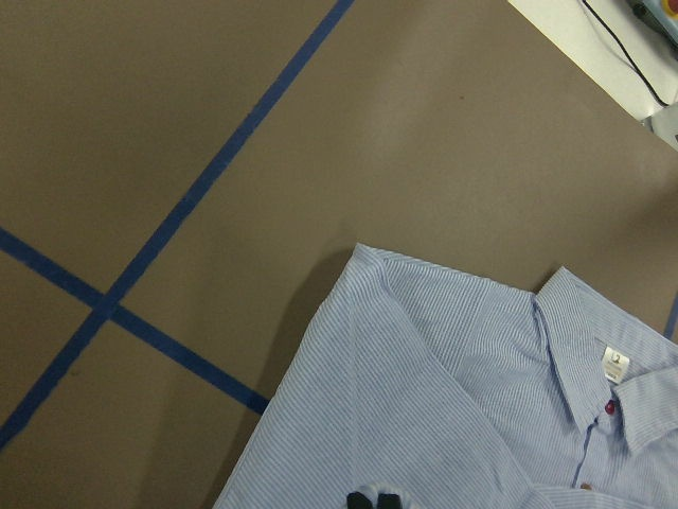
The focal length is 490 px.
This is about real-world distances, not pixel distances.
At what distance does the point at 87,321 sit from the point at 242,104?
6.82 inches

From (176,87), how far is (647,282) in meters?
0.430

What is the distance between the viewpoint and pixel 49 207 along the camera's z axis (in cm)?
29.1

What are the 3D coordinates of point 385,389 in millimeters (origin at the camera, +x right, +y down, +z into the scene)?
(31, 90, 337)

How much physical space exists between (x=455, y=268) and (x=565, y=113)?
0.631 feet

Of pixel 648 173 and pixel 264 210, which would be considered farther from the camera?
pixel 648 173

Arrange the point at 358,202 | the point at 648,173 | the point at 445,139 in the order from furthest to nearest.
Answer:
the point at 648,173, the point at 445,139, the point at 358,202

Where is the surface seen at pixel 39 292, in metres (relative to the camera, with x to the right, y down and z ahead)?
(-0.172, 0.020, 0.282)

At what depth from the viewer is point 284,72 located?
35.7 cm

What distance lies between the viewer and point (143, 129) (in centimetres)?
31.7

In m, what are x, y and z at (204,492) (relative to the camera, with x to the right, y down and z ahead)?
(-0.080, 0.140, 0.294)

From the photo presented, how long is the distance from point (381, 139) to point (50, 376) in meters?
0.270

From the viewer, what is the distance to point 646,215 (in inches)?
18.14

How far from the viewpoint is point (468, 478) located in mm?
350

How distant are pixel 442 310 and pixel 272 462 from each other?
0.164 metres

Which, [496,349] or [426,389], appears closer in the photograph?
[426,389]

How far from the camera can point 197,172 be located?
32.5 centimetres

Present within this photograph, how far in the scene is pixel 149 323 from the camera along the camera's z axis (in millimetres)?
299

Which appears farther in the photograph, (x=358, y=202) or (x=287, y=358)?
(x=358, y=202)

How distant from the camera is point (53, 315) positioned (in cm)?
28.3

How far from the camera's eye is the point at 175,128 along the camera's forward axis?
1.064 feet

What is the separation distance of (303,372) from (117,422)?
11.1 centimetres

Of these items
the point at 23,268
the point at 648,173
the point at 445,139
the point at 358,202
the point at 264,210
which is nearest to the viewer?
the point at 23,268
